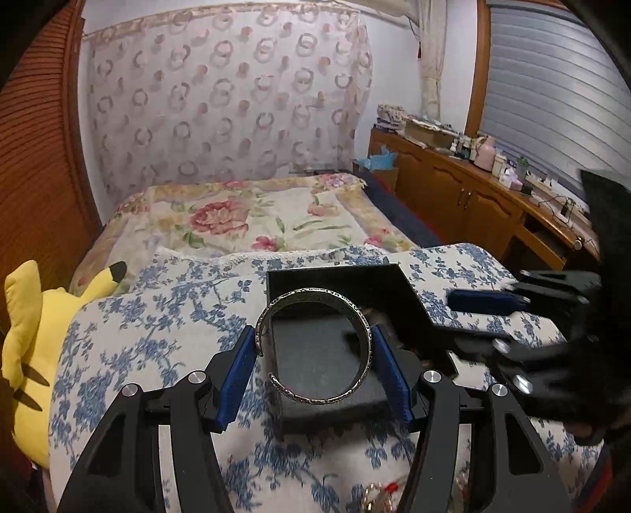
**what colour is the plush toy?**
yellow with brown stripes and black ear tips

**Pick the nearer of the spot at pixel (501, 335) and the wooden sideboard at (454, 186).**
The spot at pixel (501, 335)

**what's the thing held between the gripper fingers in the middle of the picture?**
a silver bangle

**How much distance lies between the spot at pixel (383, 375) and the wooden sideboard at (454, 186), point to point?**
About 156.9 cm

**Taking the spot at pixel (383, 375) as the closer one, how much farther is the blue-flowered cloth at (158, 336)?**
About 11.3 cm

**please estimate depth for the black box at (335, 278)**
About 22.6 cm

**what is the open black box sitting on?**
the white cloth with blue flowers

